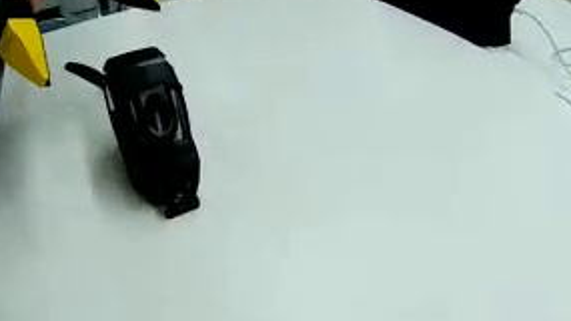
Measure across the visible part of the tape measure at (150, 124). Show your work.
Actual size: about 11.4 cm
Endpoints: (113, 56), (197, 207)
Apparent size = sqrt((197 - 113)^2 + (207 - 56)^2) = 173 px
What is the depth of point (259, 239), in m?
0.257
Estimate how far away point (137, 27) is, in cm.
51.8
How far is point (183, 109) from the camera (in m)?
0.259
